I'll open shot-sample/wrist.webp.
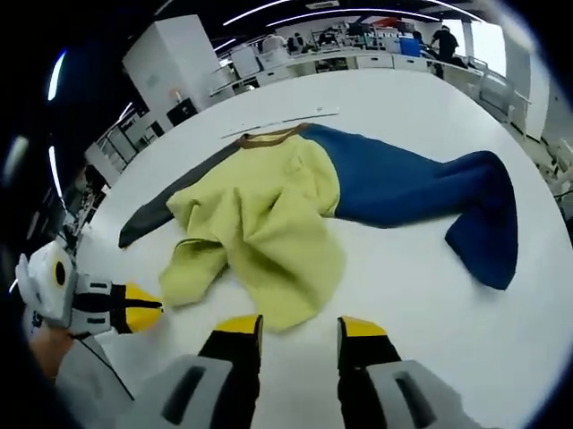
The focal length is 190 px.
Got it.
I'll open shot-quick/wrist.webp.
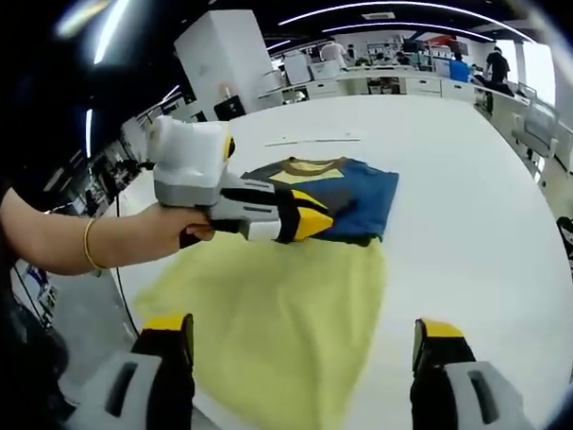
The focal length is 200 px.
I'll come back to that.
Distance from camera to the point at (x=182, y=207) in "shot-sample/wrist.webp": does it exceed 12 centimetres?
Yep
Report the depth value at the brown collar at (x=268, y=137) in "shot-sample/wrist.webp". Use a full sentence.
The z-distance from the camera to the brown collar at (x=268, y=137) in "shot-sample/wrist.webp" is 31.6 centimetres.
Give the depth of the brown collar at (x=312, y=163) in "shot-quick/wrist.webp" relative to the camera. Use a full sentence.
The z-distance from the camera to the brown collar at (x=312, y=163) in "shot-quick/wrist.webp" is 40.1 centimetres.
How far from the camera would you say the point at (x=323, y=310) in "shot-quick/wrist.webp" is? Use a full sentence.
The depth at the point at (x=323, y=310) in "shot-quick/wrist.webp" is 18.0 centimetres.
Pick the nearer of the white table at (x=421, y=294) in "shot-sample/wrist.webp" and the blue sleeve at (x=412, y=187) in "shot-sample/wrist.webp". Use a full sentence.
Comparing the white table at (x=421, y=294) in "shot-sample/wrist.webp" with the blue sleeve at (x=412, y=187) in "shot-sample/wrist.webp", the nearer to the camera is the white table.
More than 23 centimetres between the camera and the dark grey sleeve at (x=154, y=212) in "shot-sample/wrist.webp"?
Yep
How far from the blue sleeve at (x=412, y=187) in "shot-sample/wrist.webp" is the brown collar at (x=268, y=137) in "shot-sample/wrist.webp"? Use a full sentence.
A straight line from the brown collar at (x=268, y=137) in "shot-sample/wrist.webp" to the blue sleeve at (x=412, y=187) in "shot-sample/wrist.webp" would be 26.0 centimetres long.
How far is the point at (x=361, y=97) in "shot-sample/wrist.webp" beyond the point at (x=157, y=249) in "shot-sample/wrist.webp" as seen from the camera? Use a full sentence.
The difference in camera distance, the point at (x=361, y=97) in "shot-sample/wrist.webp" minus the point at (x=157, y=249) in "shot-sample/wrist.webp", is 11.3 centimetres.
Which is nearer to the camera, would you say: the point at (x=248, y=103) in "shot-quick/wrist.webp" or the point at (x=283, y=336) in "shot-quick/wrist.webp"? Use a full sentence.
When the point at (x=248, y=103) in "shot-quick/wrist.webp" and the point at (x=283, y=336) in "shot-quick/wrist.webp" are compared by distance to the camera, the closer is the point at (x=283, y=336) in "shot-quick/wrist.webp".
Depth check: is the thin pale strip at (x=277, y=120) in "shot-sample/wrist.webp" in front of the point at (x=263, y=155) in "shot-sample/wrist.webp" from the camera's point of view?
Nope
